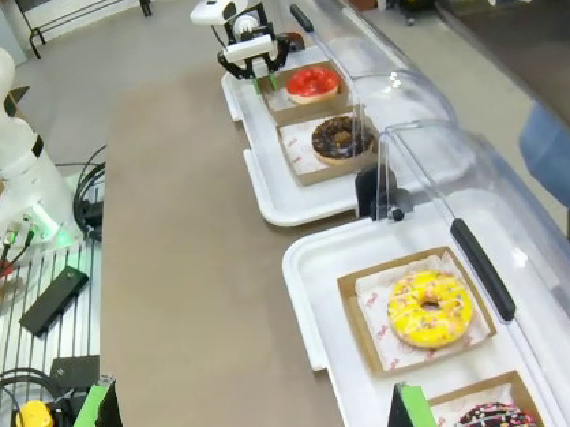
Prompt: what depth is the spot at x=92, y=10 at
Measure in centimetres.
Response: 384.8

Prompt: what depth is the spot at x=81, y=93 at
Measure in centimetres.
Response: 300.2

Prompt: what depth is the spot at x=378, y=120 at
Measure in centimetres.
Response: 52.8

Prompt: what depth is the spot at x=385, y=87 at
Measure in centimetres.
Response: 56.4

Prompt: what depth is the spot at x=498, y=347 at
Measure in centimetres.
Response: 49.8

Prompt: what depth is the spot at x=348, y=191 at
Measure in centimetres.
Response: 68.1

